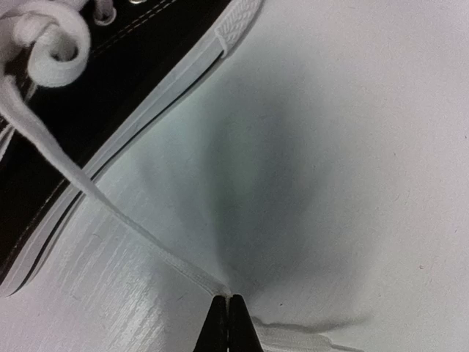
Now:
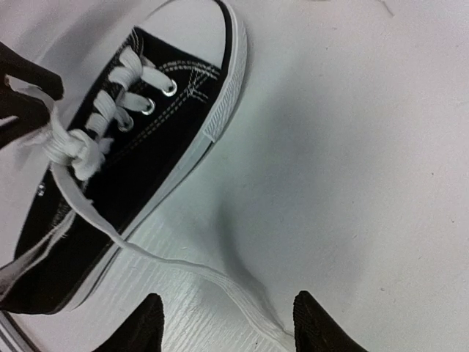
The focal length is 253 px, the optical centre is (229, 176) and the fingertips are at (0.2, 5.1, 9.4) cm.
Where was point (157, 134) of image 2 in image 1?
[155, 23]
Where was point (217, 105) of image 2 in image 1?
[237, 1]
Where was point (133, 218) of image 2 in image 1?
[97, 148]
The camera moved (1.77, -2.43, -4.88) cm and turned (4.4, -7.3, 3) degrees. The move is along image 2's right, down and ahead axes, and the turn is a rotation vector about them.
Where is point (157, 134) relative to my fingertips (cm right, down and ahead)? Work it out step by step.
Match in image 1: (155, 23)
Lens distortion: too large to triangulate
Depth by eye ≈ 13.4 cm
Right of the camera = (x − centre x) × depth / focal length = (157 − 229) × 13.4 / 253 = -3.8 cm
Down from the camera = (y − centre y) × depth / focal length = (134 − 176) × 13.4 / 253 = -2.2 cm
Offset = (right, down, depth) − fingertips = (-3.8, -2.2, 13.4) − (0.2, 5.1, 9.4) = (-4.0, -7.3, 4.0) cm
Would the fingertips close on that exact spot? no
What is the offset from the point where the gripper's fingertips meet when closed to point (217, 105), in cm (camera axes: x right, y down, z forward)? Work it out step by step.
Match in image 1: (237, 1)
Lens distortion: too large to triangulate
Depth by eye ≈ 13.8 cm
Right of the camera = (x − centre x) × depth / focal length = (217 − 229) × 13.8 / 253 = -0.7 cm
Down from the camera = (y − centre y) × depth / focal length = (105 − 176) × 13.8 / 253 = -3.9 cm
Offset = (right, down, depth) − fingertips = (-0.7, -3.9, 13.8) − (0.2, 5.1, 9.4) = (-0.9, -9.0, 4.4) cm
Would the fingertips close on that exact spot? no
